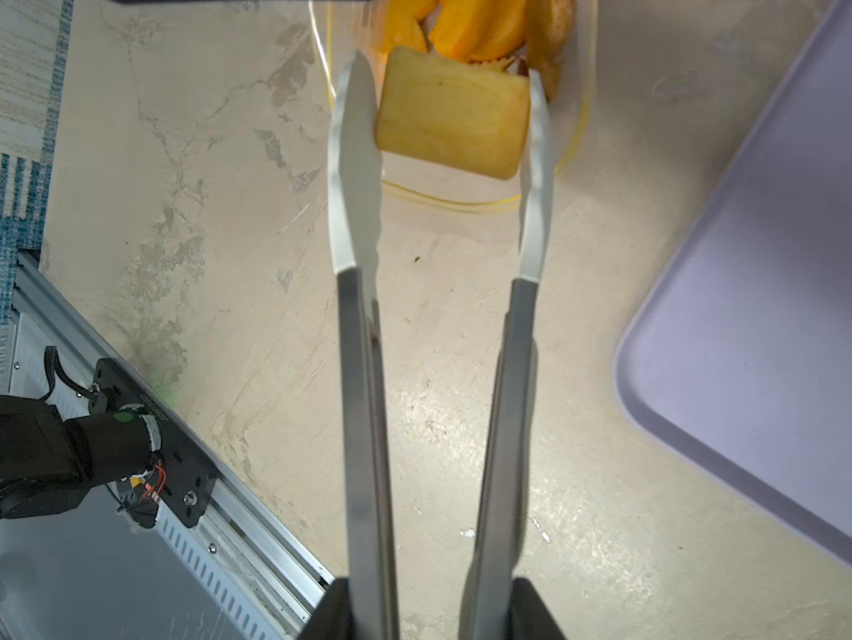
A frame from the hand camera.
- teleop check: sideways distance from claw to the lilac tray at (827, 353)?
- 179 millimetres to the right
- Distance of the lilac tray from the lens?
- 193 millimetres
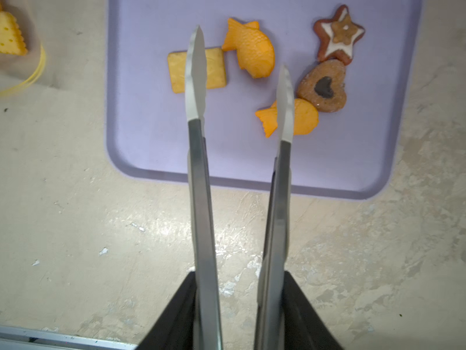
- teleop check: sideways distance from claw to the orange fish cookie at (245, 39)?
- 4 millimetres to the right
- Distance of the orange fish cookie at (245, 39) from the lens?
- 195 millimetres
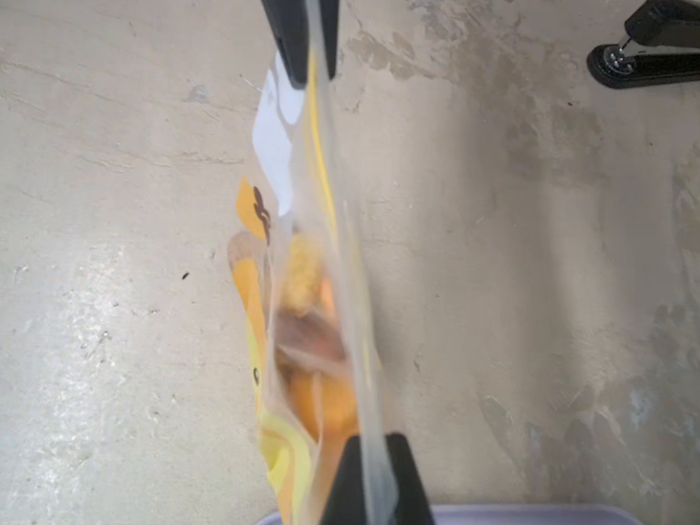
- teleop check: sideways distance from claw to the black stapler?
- 246 millimetres to the right
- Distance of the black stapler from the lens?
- 361 millimetres
